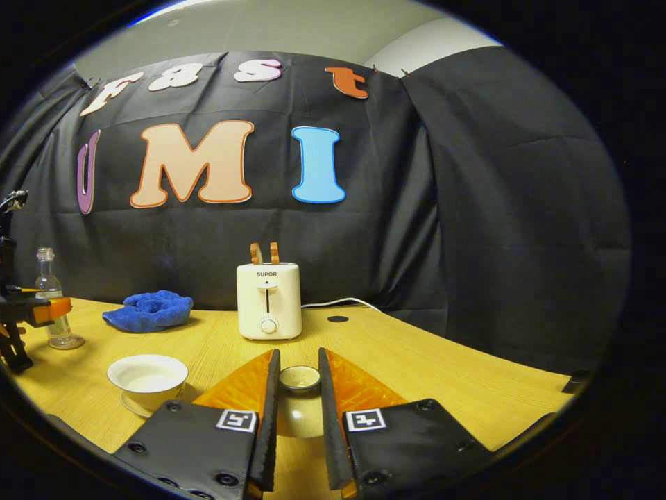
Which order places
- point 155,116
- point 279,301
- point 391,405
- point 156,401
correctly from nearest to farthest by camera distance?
point 391,405, point 156,401, point 279,301, point 155,116

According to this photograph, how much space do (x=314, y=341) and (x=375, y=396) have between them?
1.243ft

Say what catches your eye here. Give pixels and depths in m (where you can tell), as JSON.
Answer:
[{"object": "teacup lid", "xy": [300, 403], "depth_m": 0.087}, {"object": "open teacup", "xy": [148, 378]}]

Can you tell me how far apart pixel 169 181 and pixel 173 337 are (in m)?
0.506

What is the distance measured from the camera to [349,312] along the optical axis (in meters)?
0.657

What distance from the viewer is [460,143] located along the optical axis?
0.602m

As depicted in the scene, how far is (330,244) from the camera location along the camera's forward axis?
0.681 meters

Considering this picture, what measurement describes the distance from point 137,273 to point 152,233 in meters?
0.157

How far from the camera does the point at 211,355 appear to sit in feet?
1.037

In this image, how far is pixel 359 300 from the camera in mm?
707

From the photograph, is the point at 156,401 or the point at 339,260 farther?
the point at 339,260

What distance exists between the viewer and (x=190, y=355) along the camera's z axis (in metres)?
0.294

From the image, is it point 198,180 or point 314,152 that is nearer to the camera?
point 198,180

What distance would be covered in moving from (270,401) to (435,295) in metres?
0.715

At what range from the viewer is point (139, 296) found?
1.405ft

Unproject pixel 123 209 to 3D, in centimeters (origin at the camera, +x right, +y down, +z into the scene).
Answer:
(-63.6, -15.2, 45.3)

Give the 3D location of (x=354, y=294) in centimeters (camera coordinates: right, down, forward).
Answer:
(7.3, 16.3, 71.0)

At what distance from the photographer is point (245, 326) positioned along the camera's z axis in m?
0.412
